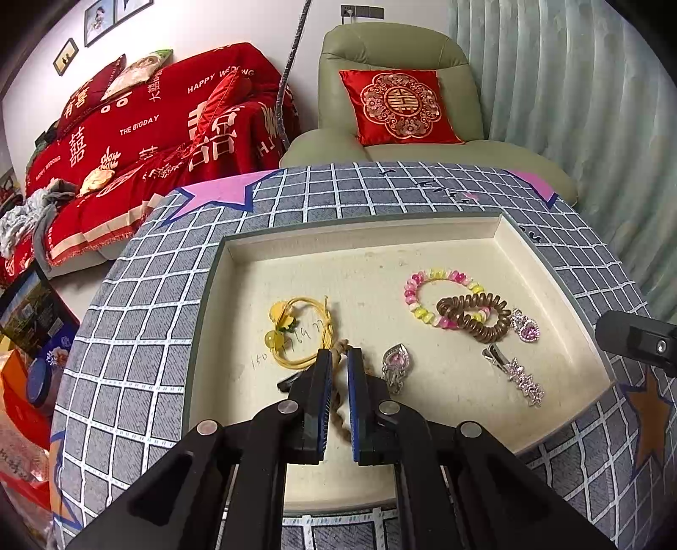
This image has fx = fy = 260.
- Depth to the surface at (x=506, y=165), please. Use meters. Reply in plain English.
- The distance from the camera to the surface at (x=506, y=165) is 0.665 m.
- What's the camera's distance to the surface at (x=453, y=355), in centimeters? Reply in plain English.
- The camera sees the surface at (x=453, y=355) at a depth of 16.7 cm.
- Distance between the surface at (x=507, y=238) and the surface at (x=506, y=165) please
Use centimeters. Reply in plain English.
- The straight-line distance between the surface at (x=507, y=238) and the surface at (x=506, y=165) is 66.9 cm.
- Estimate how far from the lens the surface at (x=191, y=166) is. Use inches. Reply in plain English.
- In camera coordinates, the surface at (x=191, y=166) has a depth of 26.4 in.
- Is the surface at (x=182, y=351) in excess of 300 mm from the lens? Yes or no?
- No.
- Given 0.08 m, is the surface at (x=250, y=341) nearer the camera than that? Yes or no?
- No.
